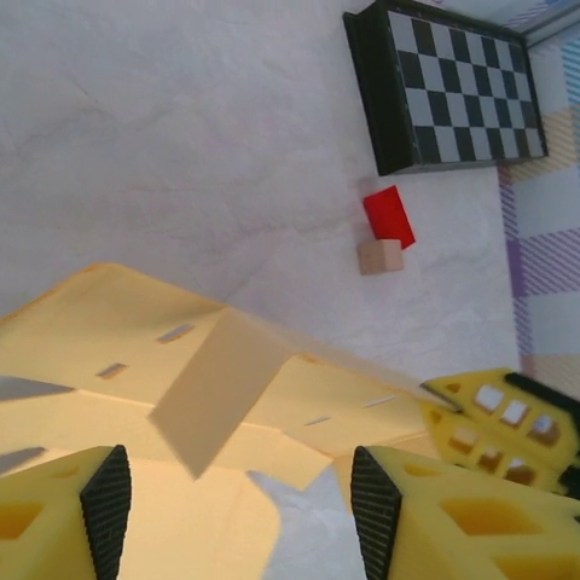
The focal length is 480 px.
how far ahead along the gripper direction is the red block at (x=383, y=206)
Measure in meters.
0.39 m or so.
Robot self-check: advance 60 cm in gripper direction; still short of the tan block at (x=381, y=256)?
no
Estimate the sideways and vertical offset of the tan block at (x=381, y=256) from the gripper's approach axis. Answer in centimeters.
The alignment correction needed for the tan block at (x=381, y=256) in the tool frame is 14 cm right and 10 cm down.
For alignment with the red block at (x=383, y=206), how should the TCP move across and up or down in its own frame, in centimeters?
The gripper should go 15 cm right and 6 cm down.
